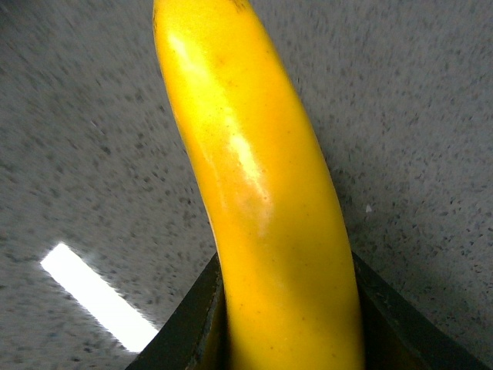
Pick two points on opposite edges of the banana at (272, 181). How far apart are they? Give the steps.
Real size ≈ 3.2 cm
Endpoints: (202, 197), (326, 169)
Size in pixels = sqrt((326 - 202)^2 + (197 - 169)^2) = 127 px
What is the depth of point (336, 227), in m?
0.073
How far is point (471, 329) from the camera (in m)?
0.126
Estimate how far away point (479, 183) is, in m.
0.146
